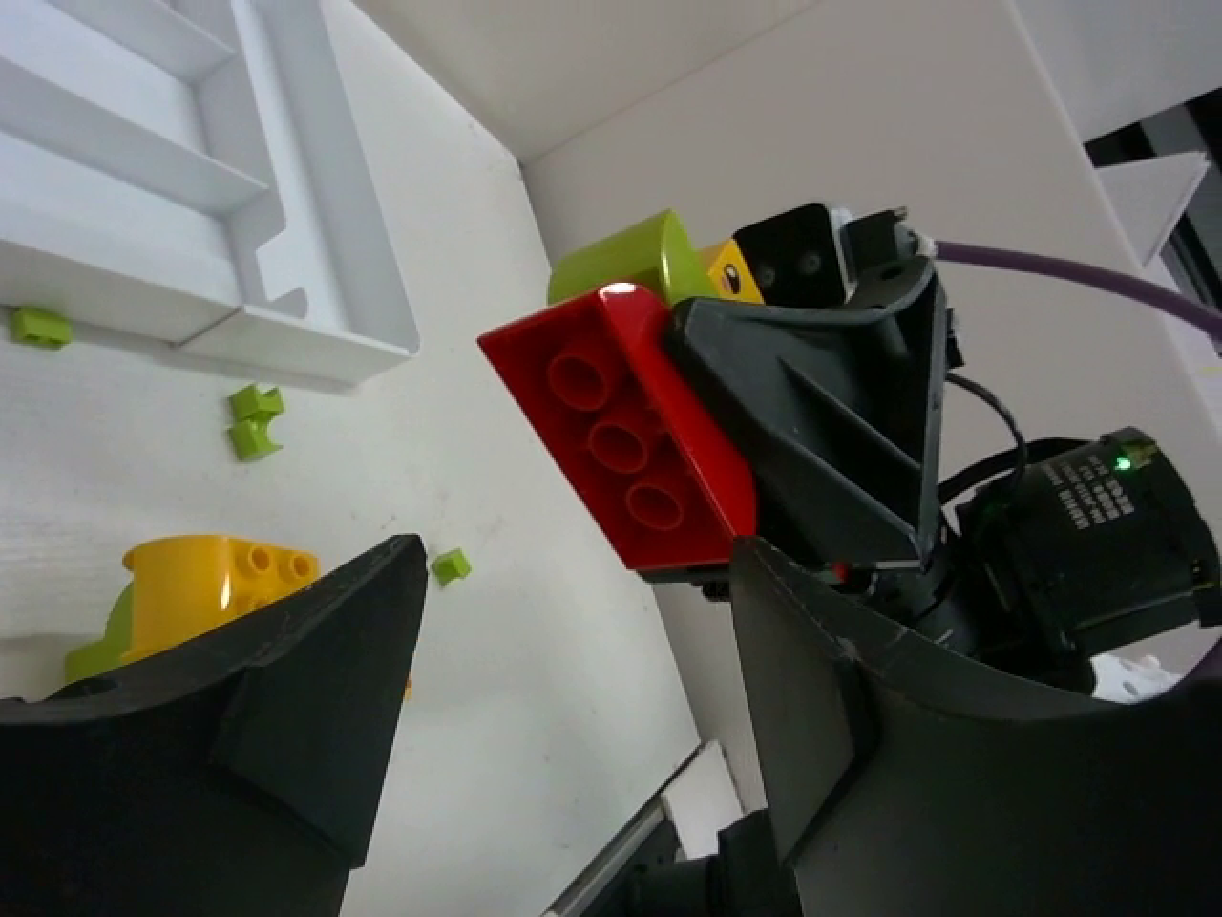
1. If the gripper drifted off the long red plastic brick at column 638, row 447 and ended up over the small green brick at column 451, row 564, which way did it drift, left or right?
Left.
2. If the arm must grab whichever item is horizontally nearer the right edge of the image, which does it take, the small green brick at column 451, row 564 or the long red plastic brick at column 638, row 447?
The long red plastic brick.
